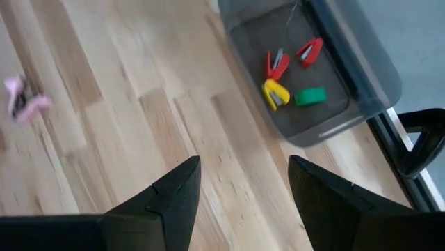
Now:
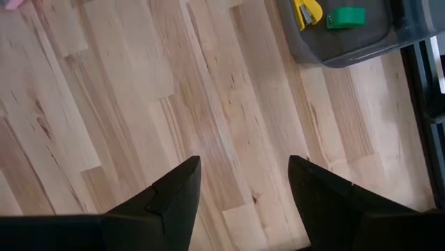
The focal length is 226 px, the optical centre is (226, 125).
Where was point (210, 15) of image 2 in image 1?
[194, 106]
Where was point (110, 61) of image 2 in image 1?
[107, 154]
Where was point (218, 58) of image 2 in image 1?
[205, 141]
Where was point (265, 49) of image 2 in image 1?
[245, 129]
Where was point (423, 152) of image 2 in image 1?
[411, 207]
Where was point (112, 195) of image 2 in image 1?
out of view
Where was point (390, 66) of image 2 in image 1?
[359, 131]
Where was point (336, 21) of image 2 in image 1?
[303, 100]
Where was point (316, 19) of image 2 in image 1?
[285, 101]
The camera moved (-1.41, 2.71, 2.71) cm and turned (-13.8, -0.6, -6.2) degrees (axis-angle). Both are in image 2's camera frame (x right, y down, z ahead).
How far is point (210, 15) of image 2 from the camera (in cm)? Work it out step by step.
Match in image 1: (194, 106)
Lens distortion: small
Corrected for the turn = (194, 106) rotated by (13.8, 0.6, 6.2) degrees = (200, 46)
Parallax in y = 46 - 15 = 31 px
Pixels from centre = 46 - 125 = -79 px
Depth = (focal length * move down - pixels from centre * move ahead) / parallax = (226 * 2.71 - (-79) * 2.71) / 31 = (612.46 - (-214.09)) / 31 = 826.55 / 31 = 26.7 cm
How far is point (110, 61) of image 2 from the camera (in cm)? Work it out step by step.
Match in image 1: (107, 154)
Lens distortion: small
Corrected for the turn = (107, 154) rotated by (13.8, 0.6, 6.2) degrees = (110, 86)
Parallax in y = 86 - 61 = 25 px
Pixels from centre = 86 - 125 = -39 px
Depth = (focal length * move down - pixels from centre * move ahead) / parallax = (226 * 2.71 - (-39) * 2.71) / 25 = (612.46 - (-105.69)) / 25 = 718.15 / 25 = 28.7 cm
